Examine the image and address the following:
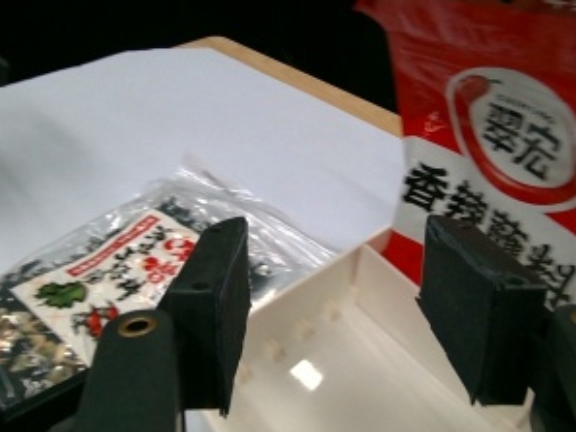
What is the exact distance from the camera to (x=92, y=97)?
55.3cm

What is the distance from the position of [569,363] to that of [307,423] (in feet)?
0.71

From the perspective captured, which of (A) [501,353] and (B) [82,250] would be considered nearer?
(A) [501,353]

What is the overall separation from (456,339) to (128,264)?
277 millimetres

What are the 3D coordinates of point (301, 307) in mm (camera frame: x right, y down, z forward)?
(9, 59, 274)

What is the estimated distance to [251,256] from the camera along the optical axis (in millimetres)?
343

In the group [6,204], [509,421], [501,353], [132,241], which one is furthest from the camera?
[6,204]

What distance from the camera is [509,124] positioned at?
0.625 feet

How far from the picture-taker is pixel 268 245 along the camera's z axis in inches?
13.93

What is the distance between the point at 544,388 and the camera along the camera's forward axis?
2.63 inches

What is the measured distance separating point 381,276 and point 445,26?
0.15m

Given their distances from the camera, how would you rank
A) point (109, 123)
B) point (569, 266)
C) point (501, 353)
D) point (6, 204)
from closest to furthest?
1. point (501, 353)
2. point (569, 266)
3. point (6, 204)
4. point (109, 123)

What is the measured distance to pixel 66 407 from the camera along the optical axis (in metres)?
0.06

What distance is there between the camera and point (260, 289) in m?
0.32

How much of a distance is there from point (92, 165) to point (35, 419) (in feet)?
1.40

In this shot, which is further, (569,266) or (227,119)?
(227,119)

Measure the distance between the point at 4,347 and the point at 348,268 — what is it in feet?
0.72

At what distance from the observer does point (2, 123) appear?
0.50 meters

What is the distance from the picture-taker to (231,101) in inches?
21.65

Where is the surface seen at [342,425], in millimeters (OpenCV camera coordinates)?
(32, 124, 247)

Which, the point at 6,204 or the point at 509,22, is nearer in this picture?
the point at 509,22

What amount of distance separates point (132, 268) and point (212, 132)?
0.752 ft

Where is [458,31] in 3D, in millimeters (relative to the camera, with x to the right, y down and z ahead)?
(75, -81, 183)
